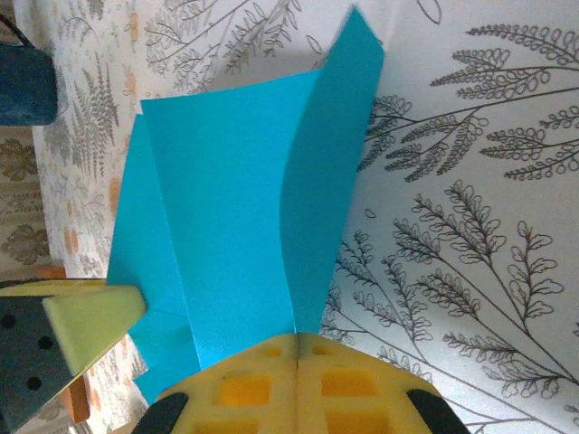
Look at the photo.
The paper at (226, 226) vs the spot at pixel (70, 353): is the first one nearer the camera? Answer yes or no.
Answer:
yes
The spot at pixel (138, 259) vs the spot at pixel (325, 112): is the first one nearer the camera? Answer yes or no.
Answer:
no
What depth would a depth sensor at the camera report for the spot at pixel (397, 145)? No need to be exact.
Answer:
0.10 m from the camera.
Depth reading at the spot at pixel (490, 403)? No need to be exact.
Answer:
Roughly 0.09 m from the viewpoint.
